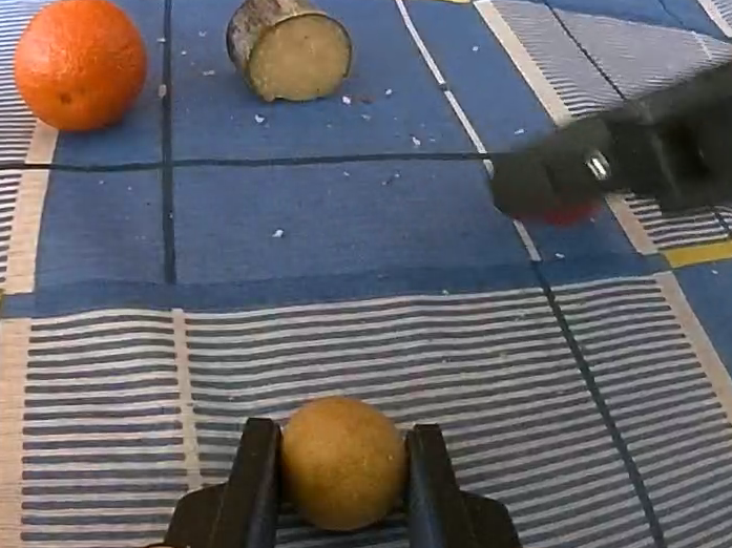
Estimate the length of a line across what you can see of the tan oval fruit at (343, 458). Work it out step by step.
Physical size ~ 2.4 cm
Edges: (343, 397), (343, 530)
Apparent size = 530 - 397 = 133 px
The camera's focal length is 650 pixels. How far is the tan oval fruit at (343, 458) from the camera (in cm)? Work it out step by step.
Distance from the camera = focal length * physical size / apparent size = 650 * 2.4 / 133 = 11.7 cm
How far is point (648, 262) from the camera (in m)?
0.18
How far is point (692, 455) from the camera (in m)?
0.13
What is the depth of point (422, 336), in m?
0.15
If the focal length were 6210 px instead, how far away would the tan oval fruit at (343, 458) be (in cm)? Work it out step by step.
Distance from the camera = focal length * physical size / apparent size = 6210 * 2.4 / 133 = 112.1 cm
